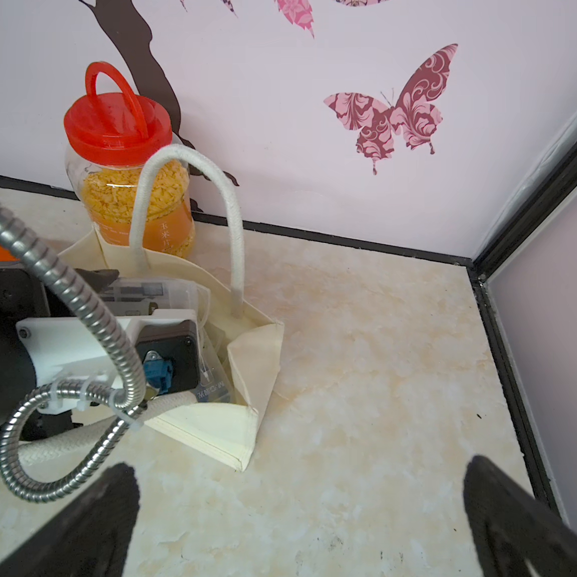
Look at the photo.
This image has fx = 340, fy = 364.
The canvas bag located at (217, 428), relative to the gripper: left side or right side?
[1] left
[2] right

1

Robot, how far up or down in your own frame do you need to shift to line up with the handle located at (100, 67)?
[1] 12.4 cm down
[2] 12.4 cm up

2

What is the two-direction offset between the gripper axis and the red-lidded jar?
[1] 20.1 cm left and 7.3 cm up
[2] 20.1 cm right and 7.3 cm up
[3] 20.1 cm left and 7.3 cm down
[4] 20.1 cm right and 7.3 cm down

1

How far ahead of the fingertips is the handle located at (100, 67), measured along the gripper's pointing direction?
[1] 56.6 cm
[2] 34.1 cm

2

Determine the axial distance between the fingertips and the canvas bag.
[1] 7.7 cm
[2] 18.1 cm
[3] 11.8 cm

2

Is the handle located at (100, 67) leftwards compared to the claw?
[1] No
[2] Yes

2

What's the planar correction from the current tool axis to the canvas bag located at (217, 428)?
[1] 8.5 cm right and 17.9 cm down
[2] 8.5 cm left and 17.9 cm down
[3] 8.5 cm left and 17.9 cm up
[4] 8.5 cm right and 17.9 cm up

2

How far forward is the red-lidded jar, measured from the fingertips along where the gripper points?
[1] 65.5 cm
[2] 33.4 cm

2

